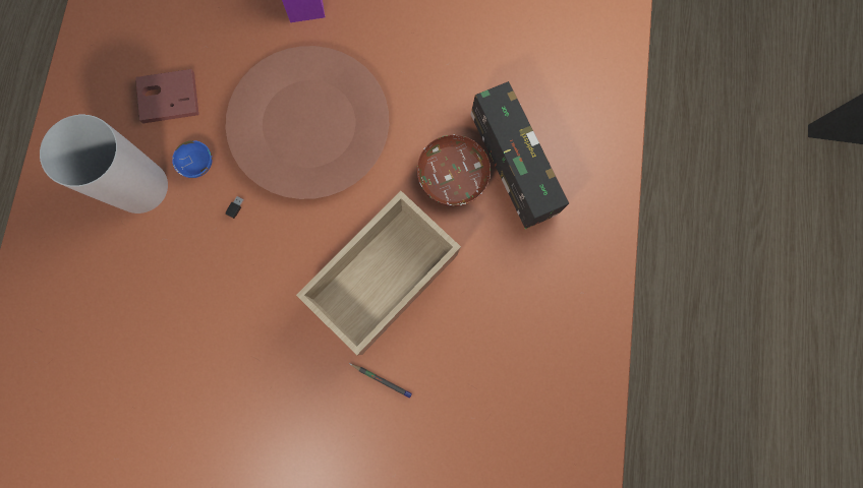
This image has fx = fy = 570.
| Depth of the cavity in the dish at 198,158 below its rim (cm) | 1.8 centimeters |
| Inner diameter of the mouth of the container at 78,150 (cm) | 9.8 centimeters |
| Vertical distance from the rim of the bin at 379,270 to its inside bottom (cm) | 7.5 centimeters |
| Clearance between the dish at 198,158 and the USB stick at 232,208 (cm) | 6.2 centimeters |
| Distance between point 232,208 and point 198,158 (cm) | 10.7 centimeters |
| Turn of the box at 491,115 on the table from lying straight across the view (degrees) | 66° |
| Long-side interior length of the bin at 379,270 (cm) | 19.8 centimeters |
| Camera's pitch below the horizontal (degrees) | 79° |
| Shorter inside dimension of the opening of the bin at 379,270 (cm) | 10.6 centimeters |
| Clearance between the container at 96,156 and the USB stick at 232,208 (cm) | 10.4 centimeters |
